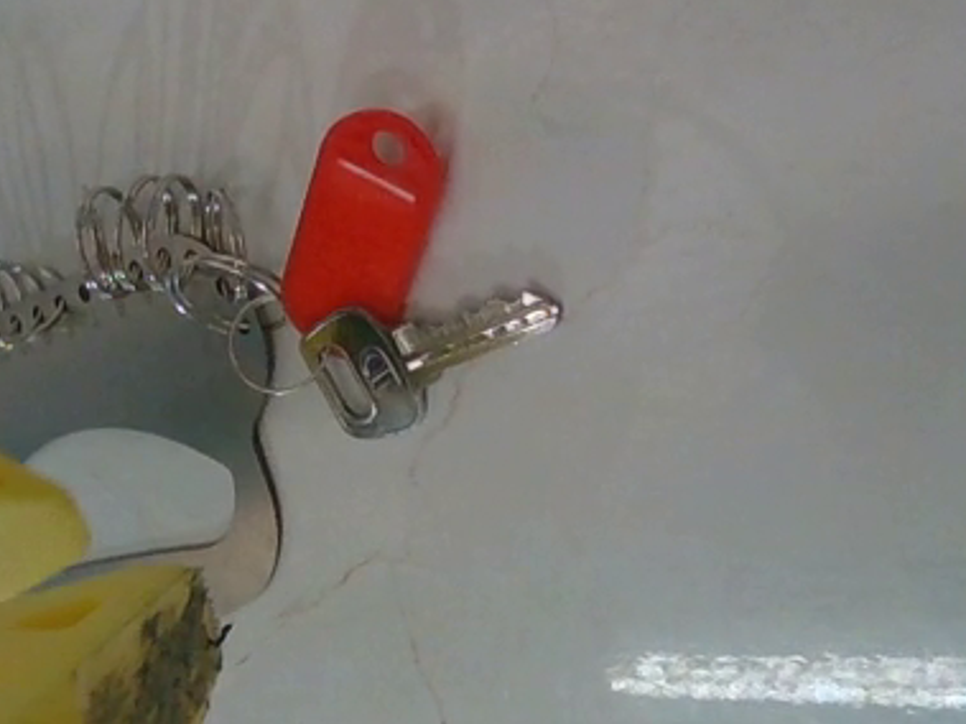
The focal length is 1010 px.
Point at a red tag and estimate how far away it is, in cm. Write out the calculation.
Location: (378, 169)
Edges: (304, 209), (424, 244)
Size in pixels = sqrt((424 - 304)^2 + (244 - 209)^2) = 125 px
Actual size: about 2.2 cm
Distance = focal length * actual size / size in pixels = 1010 * 2.2 / 125 = 17.8 cm
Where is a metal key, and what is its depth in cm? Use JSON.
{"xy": [373, 373], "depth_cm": 17.7}
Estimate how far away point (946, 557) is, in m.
0.14
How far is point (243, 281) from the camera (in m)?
0.20
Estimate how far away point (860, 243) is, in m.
0.14
